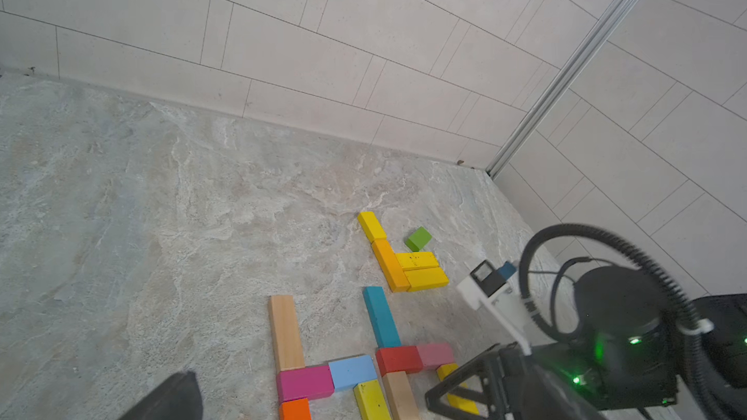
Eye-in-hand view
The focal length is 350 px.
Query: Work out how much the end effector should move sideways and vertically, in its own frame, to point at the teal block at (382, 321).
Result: right: 2.7 centimeters / down: 28.7 centimeters
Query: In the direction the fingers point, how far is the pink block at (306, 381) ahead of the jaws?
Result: around 18.3 centimeters
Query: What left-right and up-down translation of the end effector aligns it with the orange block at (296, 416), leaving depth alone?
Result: left: 6.6 centimeters / down: 25.7 centimeters
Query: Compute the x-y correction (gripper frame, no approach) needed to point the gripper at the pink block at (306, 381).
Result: left: 6.1 centimeters / down: 25.7 centimeters
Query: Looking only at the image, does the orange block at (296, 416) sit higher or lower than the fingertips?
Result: lower
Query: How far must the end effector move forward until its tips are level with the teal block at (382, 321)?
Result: around 29.0 centimeters
